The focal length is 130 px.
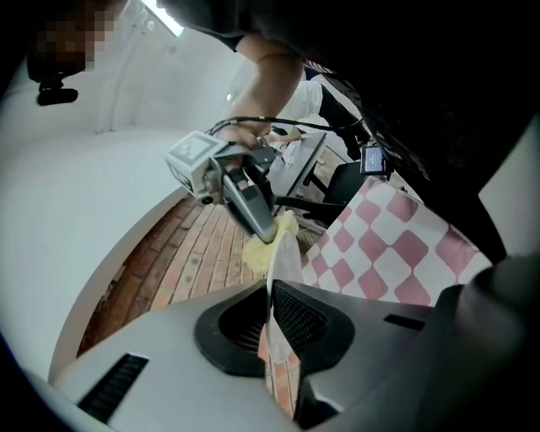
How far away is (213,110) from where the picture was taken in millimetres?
1971

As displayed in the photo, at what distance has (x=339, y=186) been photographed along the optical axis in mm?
784

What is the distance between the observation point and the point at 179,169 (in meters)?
0.137

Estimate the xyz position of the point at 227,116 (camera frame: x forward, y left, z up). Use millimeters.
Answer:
(185, 71, 176)

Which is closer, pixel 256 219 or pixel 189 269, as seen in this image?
pixel 256 219

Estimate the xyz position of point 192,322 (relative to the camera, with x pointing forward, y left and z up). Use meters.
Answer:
(0.045, 0.035, -0.051)

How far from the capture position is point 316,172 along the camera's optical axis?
1.382 meters

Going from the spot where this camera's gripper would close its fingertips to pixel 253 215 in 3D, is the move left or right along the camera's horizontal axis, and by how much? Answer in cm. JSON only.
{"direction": "left", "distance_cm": 2.5}

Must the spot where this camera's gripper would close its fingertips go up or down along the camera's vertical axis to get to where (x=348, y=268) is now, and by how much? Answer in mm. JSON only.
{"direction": "down", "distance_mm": 114}

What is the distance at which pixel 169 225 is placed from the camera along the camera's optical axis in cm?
53.3

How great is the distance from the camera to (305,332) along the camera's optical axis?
0.205 feet

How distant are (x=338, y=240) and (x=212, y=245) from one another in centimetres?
55.4

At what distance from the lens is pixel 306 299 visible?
0.236ft

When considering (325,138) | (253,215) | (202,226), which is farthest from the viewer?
(325,138)

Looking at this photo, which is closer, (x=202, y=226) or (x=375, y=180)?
(x=375, y=180)

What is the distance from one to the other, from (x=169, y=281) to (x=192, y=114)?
303.3 centimetres

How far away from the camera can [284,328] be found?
0.082 m

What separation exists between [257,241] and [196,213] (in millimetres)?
671

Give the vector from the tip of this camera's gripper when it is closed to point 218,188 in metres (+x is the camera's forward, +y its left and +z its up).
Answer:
(0.068, 0.079, 0.094)

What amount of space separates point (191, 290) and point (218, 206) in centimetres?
59.5

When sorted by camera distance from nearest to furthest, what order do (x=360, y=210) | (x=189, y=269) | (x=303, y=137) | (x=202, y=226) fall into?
(x=360, y=210), (x=189, y=269), (x=202, y=226), (x=303, y=137)

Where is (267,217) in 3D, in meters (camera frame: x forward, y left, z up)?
(0.160, 0.000, -0.002)

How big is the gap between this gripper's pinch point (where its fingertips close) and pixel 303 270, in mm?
489

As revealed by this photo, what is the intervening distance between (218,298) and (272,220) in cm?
10.9

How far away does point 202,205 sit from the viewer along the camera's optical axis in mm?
778

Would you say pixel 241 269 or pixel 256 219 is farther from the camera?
pixel 241 269

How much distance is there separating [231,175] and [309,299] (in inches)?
6.16
